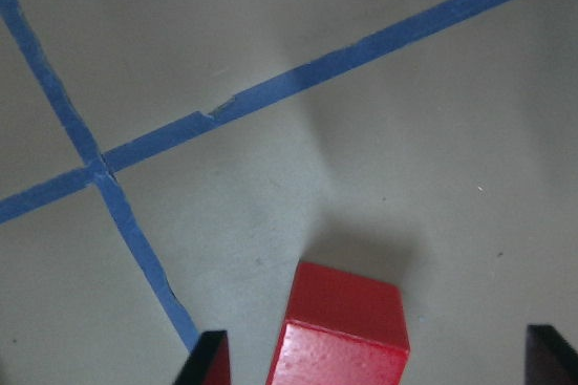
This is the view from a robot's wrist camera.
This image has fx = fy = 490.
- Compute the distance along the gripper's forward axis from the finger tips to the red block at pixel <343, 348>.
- 24 mm or so.
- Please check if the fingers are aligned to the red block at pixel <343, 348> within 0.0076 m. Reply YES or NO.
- NO.
